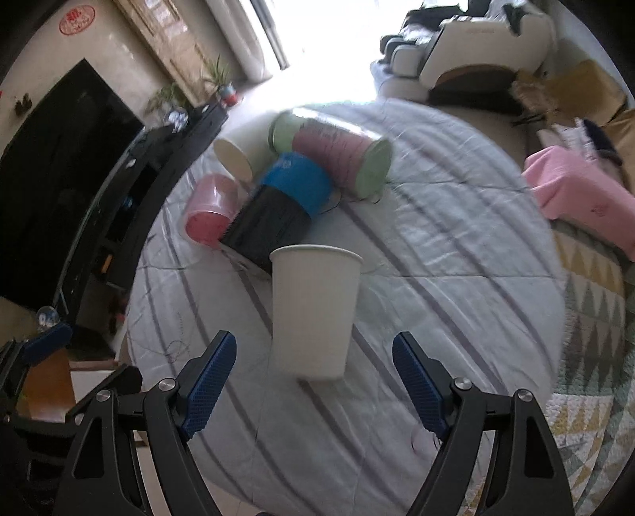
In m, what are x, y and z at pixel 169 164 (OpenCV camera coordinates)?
(-0.958, -0.718, 1.309)

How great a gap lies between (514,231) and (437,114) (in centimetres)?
20.5

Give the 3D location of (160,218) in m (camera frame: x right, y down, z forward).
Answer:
(-0.240, -0.084, 0.324)

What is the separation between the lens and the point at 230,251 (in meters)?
0.199

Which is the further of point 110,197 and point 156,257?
point 110,197

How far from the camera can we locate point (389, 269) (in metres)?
0.211

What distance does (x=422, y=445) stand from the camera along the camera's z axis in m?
0.146

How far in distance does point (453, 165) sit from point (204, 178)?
0.291 metres

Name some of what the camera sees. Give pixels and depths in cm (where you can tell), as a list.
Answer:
- pink cup [210,212]: 22.1 cm
- white paper cup [313,310]: 16.0 cm
- pink blanket [579,199]
- cream cup [234,158]: 25.7 cm
- black TV [59,158]

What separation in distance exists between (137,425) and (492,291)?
0.838 ft

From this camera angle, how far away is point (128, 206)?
1188 millimetres

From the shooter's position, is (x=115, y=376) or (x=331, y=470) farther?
(x=331, y=470)

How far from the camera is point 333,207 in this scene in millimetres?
249

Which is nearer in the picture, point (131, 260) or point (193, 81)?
point (131, 260)

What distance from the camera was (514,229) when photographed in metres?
0.187

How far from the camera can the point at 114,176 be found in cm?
114.9

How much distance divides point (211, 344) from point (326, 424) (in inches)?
5.22

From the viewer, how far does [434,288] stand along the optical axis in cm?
19.3
